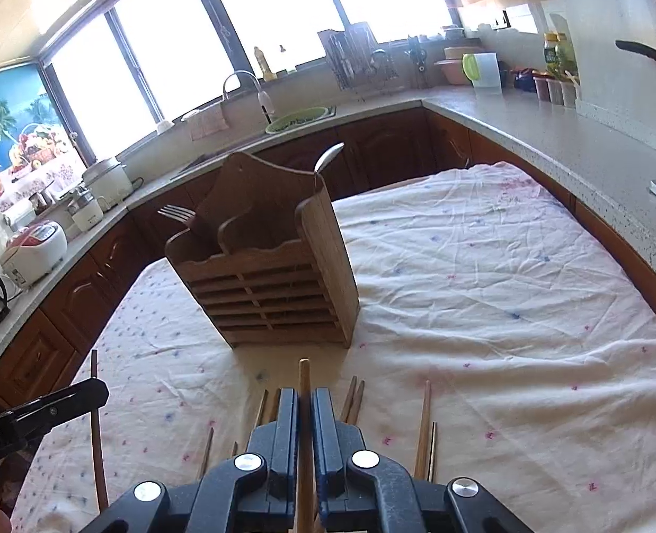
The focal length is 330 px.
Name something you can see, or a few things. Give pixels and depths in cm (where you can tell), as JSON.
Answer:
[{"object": "spoon", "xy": [327, 157]}, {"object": "slatted wooden utensil holder", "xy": [277, 289], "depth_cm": 27.7}, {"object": "kitchen counter", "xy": [558, 129]}]

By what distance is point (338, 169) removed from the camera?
51.33 inches

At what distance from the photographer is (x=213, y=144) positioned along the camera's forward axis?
1748 millimetres

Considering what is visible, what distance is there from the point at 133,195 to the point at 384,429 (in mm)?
1863

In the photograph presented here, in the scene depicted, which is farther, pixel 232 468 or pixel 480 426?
pixel 480 426

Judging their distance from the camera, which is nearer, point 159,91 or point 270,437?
point 270,437

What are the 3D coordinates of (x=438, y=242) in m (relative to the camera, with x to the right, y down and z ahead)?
(0.136, -0.032, 0.388)

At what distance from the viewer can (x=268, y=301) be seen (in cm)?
29.0

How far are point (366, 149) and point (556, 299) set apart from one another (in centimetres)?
110.8

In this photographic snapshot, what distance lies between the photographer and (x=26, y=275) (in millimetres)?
920

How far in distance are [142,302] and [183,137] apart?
158.3cm

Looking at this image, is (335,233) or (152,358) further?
(152,358)

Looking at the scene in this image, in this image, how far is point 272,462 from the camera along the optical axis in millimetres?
72

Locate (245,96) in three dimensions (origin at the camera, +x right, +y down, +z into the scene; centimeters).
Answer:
(-43.1, -96.1, 159.7)

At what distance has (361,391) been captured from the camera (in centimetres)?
25.0

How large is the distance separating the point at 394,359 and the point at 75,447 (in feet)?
1.295

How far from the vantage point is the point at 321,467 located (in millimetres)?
71

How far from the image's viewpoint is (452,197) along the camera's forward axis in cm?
46.9
